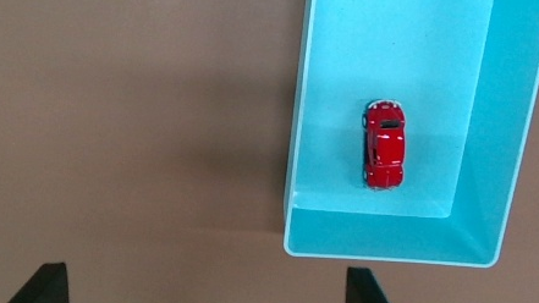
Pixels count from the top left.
[request] I'm wondering whether the toy is less wide than 80 mm.
[reply] Yes
[request] Report the point-to-point distance between the toy located at (384, 144) and the box located at (507, 106).
[reply] Roughly 144 mm
[request] longest dimension the toy
[reply] Roughly 104 mm
[request] How far is the box from me, looking through this camera?
[reply] Roughly 531 mm
